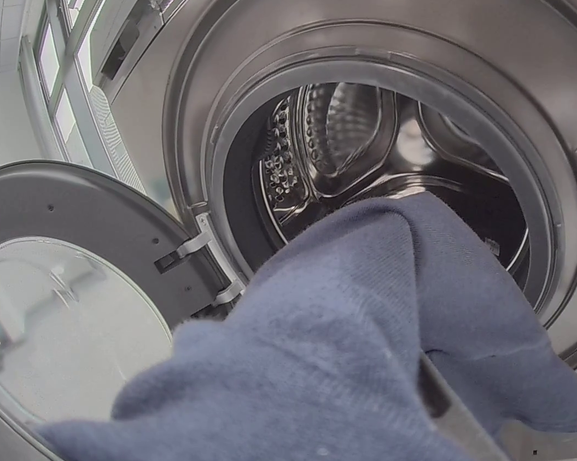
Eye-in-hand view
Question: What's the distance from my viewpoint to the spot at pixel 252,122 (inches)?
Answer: ~9.2 in

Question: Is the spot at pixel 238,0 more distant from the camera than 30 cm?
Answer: no

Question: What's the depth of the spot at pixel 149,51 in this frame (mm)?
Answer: ~247 mm

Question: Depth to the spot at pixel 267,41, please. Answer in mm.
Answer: ~176 mm

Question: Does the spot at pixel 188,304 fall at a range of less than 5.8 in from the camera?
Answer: no

